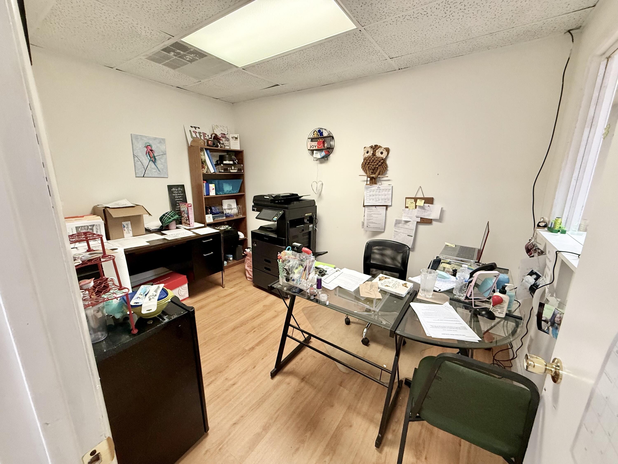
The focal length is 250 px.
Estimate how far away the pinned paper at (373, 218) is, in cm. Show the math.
Endpoints: (374, 205), (374, 231)
Real size ≈ 27.7 cm
Size in the image = 231 − 205 = 26 px
Depth = focal length × real size ÷ size in the image = 250 × 27.7 ÷ 26 = 266.3 cm
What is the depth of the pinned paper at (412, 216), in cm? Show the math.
Endpoints: (401, 218), (420, 218)
Real size ≈ 18.8 cm
Size in the image = 420 − 401 = 19 px
Depth = focal length × real size ÷ size in the image = 250 × 18.8 ÷ 19 = 247.4 cm
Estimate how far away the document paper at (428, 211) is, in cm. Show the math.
Endpoints: (415, 209), (440, 213)
Real size ≈ 24.1 cm
Size in the image = √((440 − 415)² + (213 − 209)²) = 25 px
Depth = focal length × real size ÷ size in the image = 250 × 24.1 ÷ 25 = 241.0 cm
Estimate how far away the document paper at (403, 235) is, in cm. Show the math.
Endpoints: (414, 221), (409, 247)
Real size ≈ 27.8 cm
Size in the image = √((414 − 409)² + (247 − 221)²) = 26 px
Depth = focal length × real size ÷ size in the image = 250 × 27.8 ÷ 26 = 267.3 cm
